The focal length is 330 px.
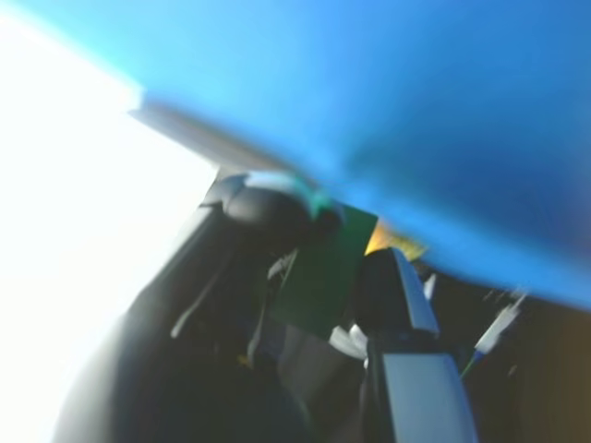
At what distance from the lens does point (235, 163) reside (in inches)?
8.26

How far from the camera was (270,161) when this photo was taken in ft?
0.702
